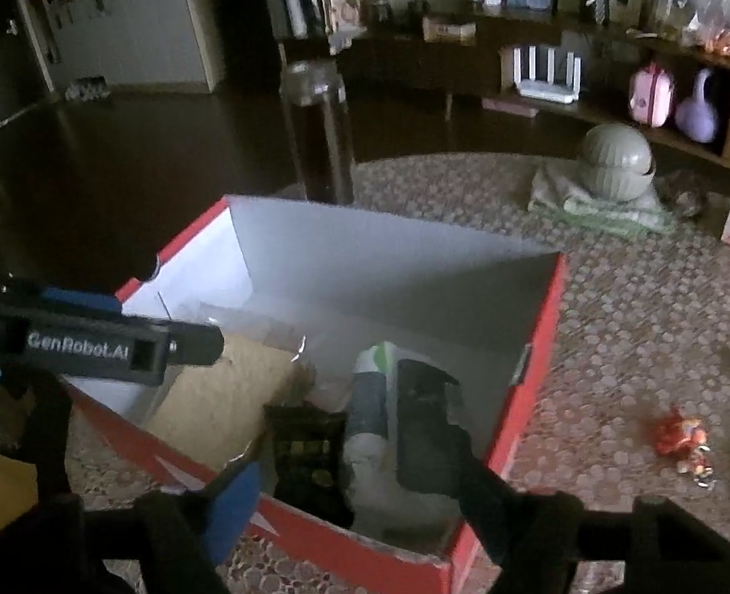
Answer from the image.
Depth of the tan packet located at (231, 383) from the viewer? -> 13.0 inches, roughly.
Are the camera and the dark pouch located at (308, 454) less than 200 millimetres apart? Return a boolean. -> False
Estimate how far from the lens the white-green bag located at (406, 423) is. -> Approximately 10.9 inches.
